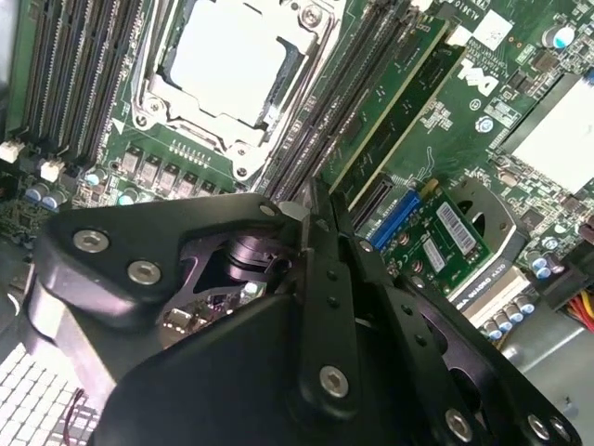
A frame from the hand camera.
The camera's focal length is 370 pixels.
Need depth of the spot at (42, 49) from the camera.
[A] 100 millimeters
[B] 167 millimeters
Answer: B
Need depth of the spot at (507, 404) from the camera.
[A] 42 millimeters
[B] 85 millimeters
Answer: B
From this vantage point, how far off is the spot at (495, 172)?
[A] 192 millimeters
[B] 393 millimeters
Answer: A
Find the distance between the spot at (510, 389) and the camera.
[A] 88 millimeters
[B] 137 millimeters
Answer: A
